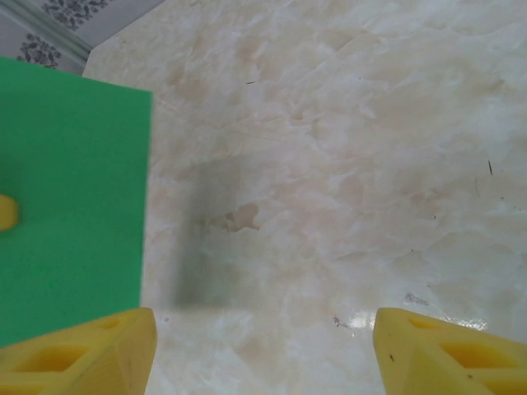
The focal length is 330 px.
What's the along-axis gap between the gripper tips and the green sheet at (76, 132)? Roughly is fine.
12cm.
How should I move, left or right, to get my gripper in line with the green sheet?
Left.
